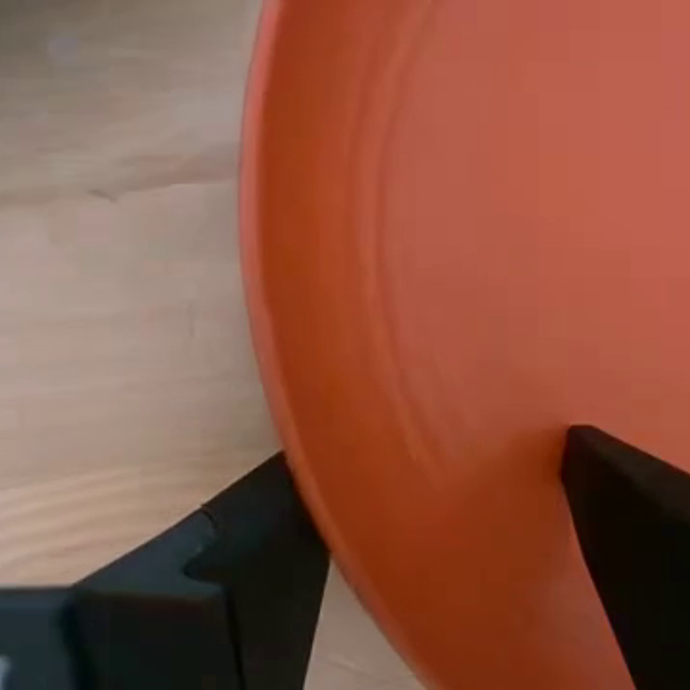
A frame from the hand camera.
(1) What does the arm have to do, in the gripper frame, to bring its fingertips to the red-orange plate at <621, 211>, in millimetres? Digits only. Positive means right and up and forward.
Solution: 31, 41, 17
